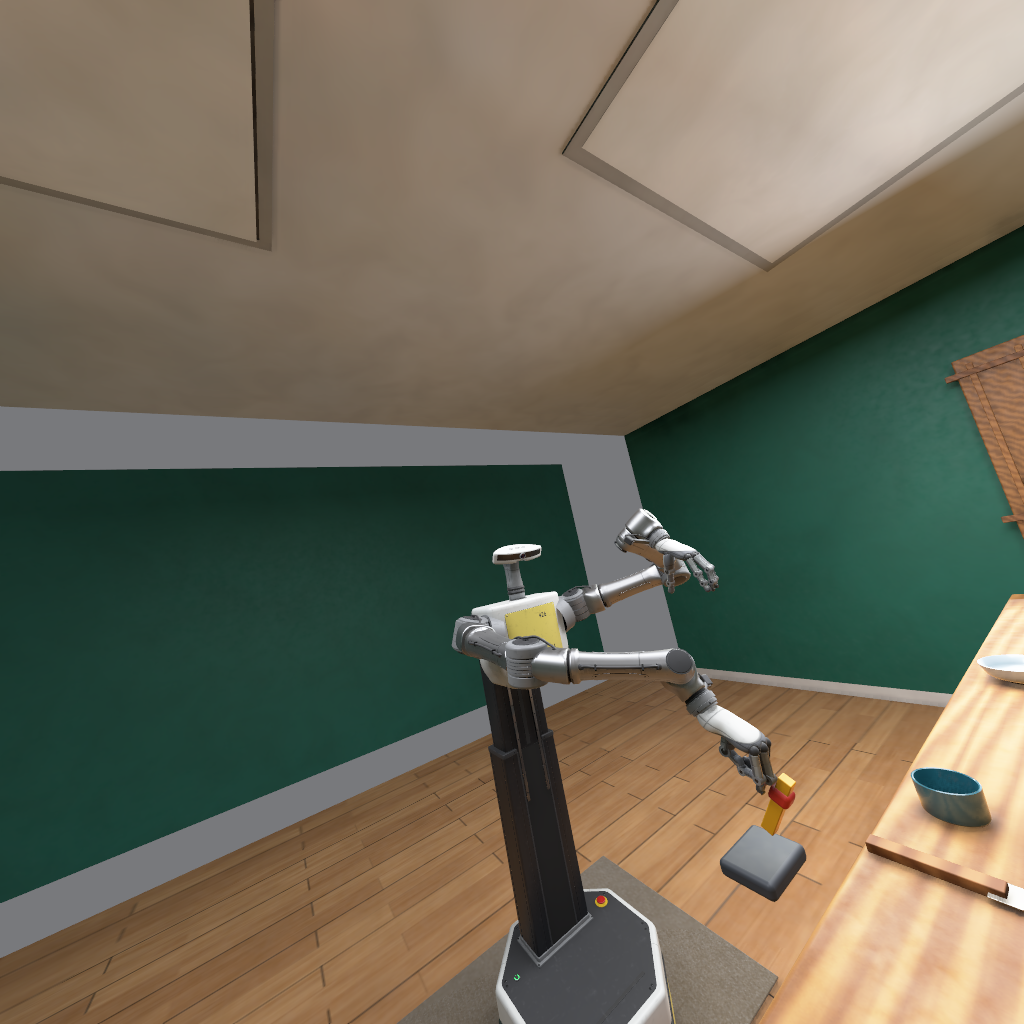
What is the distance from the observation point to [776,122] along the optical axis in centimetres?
143.9

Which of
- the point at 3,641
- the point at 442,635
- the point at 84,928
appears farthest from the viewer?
the point at 442,635

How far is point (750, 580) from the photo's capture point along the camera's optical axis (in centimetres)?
382.6

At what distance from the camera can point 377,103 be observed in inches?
45.75

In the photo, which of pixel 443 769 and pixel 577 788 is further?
pixel 443 769

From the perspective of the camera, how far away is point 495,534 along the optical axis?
18.179 feet

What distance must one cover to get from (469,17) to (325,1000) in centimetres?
342.6

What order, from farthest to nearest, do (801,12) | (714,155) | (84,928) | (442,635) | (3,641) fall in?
(442,635) → (3,641) → (84,928) → (714,155) → (801,12)

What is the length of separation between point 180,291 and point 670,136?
2.07 metres

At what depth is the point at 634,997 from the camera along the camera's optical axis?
112.9 cm

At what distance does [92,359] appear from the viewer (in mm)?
1934

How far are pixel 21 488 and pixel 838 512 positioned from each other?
6848 millimetres

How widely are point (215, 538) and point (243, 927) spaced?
3.05 meters

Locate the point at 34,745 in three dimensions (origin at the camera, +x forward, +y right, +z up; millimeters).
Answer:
(2944, -3660, -1790)

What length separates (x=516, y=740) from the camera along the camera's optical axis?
141.5cm

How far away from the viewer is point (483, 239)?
169.9 centimetres

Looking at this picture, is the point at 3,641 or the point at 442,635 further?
the point at 442,635

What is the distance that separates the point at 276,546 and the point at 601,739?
373.5 centimetres

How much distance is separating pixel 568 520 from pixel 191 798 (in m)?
5.32

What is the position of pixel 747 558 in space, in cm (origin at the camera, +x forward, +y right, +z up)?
(383.3, 235.0, -46.4)

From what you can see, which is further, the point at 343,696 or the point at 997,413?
the point at 343,696

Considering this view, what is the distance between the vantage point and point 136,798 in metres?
3.15

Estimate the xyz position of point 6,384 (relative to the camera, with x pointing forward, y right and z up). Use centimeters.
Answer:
(198.5, -261.3, 65.9)
